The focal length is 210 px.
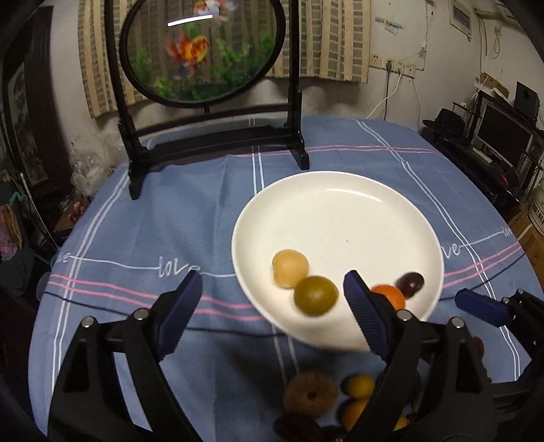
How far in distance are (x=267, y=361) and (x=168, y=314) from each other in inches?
5.15

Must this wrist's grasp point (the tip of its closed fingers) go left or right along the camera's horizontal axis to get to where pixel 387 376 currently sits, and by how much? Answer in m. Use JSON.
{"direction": "right", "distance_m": 0.035}

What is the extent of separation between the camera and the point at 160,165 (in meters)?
0.41

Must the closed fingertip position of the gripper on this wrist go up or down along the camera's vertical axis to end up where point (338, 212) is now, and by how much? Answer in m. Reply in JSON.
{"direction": "up", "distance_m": 0.039}

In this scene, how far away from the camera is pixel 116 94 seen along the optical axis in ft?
0.85

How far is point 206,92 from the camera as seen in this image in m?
0.32

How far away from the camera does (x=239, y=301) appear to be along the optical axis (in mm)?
203

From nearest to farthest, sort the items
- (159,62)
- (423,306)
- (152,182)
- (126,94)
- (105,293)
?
(423,306) < (105,293) < (159,62) < (152,182) < (126,94)

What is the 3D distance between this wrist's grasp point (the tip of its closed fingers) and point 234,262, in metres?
0.08

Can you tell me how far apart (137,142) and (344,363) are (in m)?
0.51

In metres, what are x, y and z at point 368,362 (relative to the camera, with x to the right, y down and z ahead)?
(0.092, 0.141, 0.148)

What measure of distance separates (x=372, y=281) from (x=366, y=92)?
1.09 m

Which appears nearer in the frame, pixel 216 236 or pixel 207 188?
pixel 216 236

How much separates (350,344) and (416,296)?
100 mm

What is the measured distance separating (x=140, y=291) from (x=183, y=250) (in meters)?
0.08

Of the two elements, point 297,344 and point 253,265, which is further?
point 253,265

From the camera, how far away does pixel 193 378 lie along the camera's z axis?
14.0 cm

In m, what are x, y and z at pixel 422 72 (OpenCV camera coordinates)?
(0.910, -0.862, 0.785)

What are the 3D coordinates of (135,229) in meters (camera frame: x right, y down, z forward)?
(-0.213, 0.022, 0.276)

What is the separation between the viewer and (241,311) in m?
0.19

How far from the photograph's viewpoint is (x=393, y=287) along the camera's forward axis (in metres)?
0.16

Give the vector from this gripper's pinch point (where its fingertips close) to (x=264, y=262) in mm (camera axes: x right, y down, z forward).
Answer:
(-8, 18, 99)

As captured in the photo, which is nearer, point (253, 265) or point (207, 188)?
point (253, 265)

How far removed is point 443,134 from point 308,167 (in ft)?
3.41

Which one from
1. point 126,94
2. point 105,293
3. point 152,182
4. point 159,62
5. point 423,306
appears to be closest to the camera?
point 423,306

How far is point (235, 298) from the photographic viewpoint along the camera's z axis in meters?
0.20

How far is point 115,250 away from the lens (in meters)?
0.24
